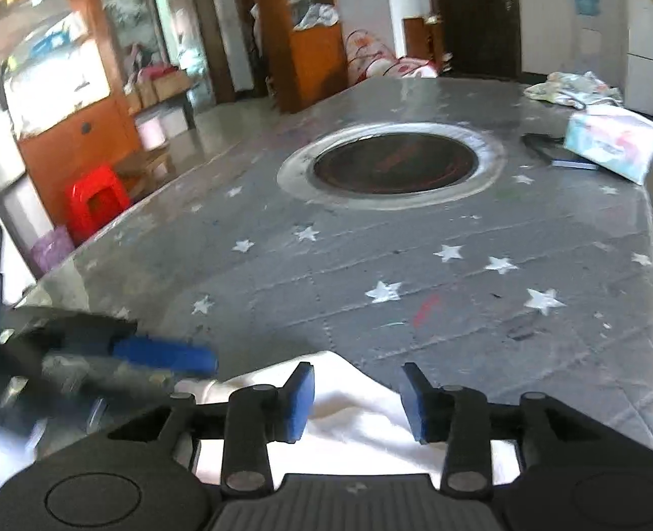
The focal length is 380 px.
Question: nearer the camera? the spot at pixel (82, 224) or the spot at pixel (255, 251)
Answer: The spot at pixel (255, 251)

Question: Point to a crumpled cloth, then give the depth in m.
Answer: (573, 84), 0.645 m

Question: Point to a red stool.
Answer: (96, 200)

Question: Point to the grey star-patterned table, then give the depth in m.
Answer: (457, 284), 0.279 m

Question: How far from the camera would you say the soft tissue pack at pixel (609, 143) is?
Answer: Roughly 0.351 m

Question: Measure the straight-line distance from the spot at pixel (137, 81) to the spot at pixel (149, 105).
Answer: Roughly 0.356 m

